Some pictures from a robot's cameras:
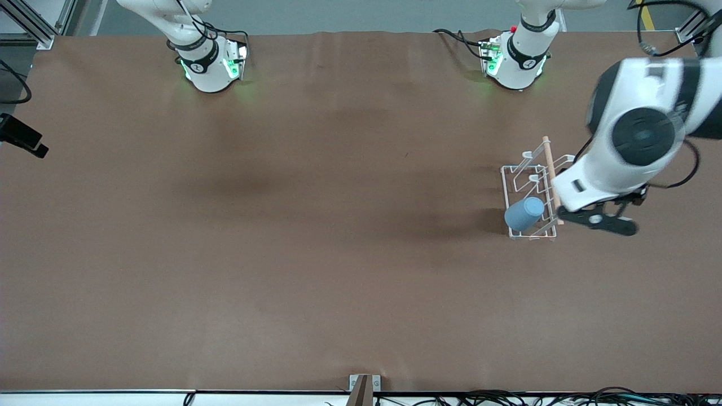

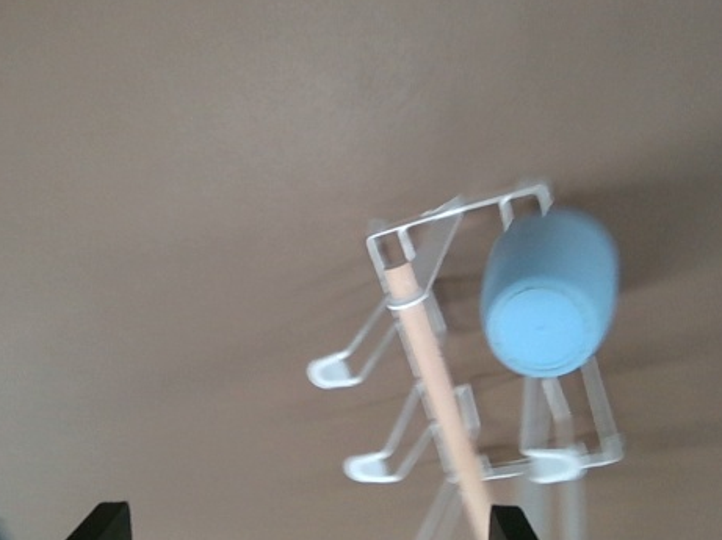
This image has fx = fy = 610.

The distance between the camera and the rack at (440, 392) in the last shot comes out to 30.2 cm.
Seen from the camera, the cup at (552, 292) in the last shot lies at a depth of 28.1 cm.
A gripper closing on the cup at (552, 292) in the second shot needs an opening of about 6.6 cm.
